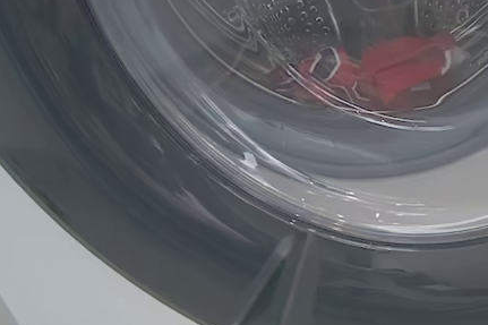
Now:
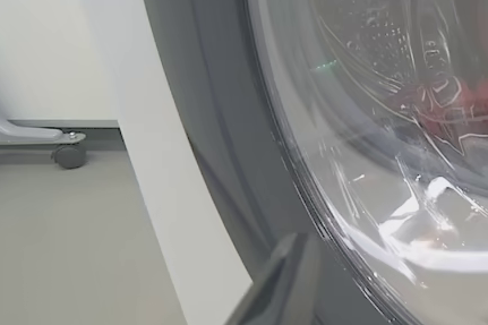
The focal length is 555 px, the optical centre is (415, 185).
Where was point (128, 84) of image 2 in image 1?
out of view
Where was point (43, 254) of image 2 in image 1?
out of view
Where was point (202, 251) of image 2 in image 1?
[47, 279]
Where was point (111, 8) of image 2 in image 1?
out of view
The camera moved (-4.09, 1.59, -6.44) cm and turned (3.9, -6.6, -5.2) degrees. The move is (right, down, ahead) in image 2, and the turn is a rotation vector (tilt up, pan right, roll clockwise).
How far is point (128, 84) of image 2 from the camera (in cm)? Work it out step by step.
Match in image 1: out of view, so can't triangulate
Depth: about 40.1 cm
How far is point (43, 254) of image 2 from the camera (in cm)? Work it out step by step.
Match in image 1: out of view, so can't triangulate
Depth: about 84.1 cm
